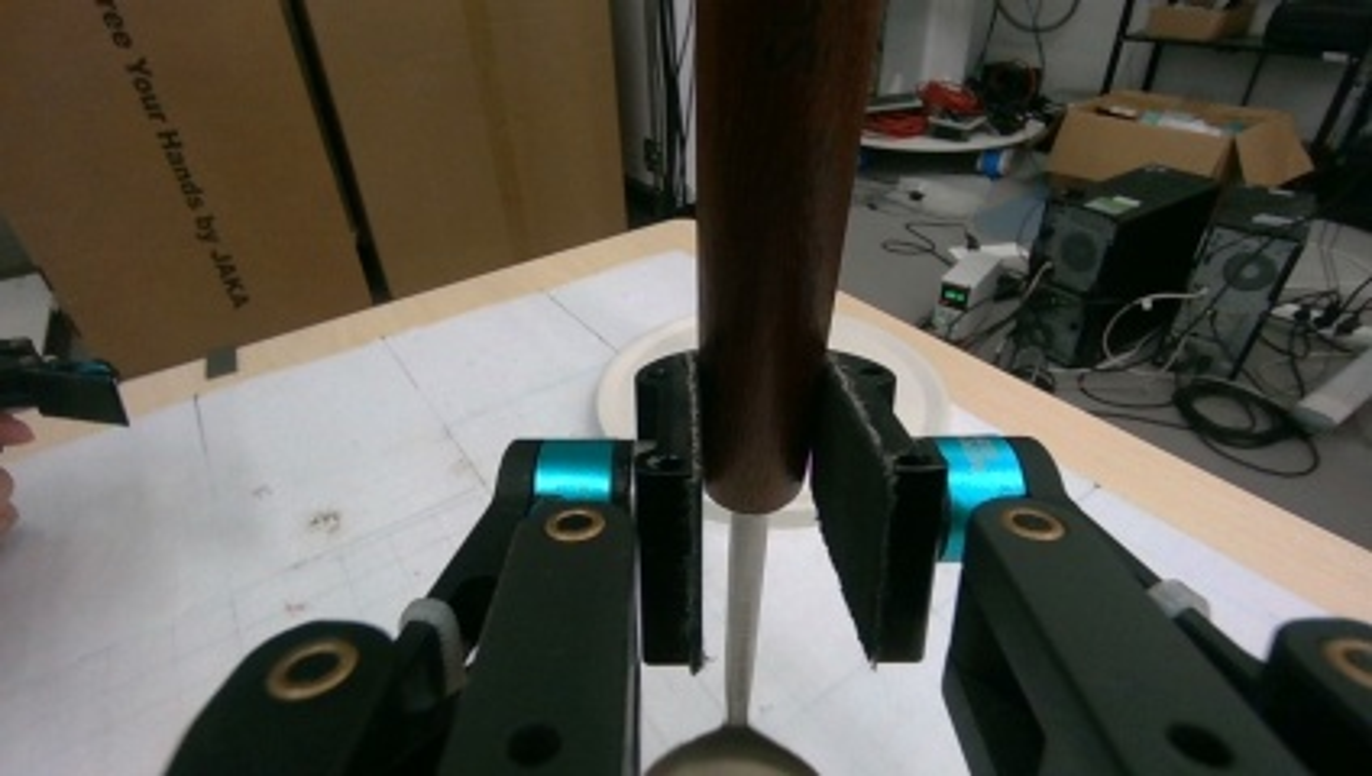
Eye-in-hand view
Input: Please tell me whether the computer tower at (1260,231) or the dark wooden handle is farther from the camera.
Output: The computer tower
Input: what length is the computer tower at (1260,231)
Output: About 0.403 meters
